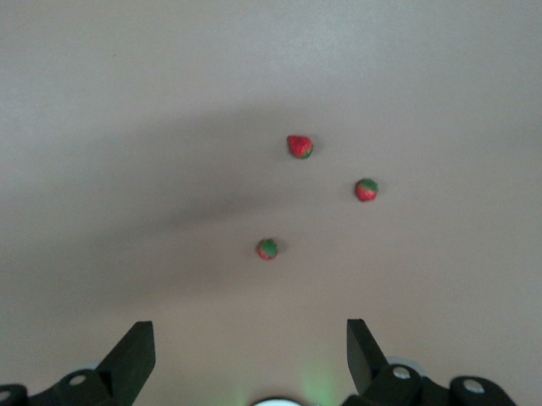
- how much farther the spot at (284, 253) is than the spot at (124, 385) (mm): 431
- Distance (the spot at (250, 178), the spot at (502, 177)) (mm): 387
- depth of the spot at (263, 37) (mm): 427
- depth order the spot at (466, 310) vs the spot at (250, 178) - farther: spot at (466, 310)
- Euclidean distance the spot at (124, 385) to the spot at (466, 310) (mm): 640
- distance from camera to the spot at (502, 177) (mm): 498
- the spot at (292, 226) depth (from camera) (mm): 531
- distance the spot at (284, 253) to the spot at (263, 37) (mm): 326
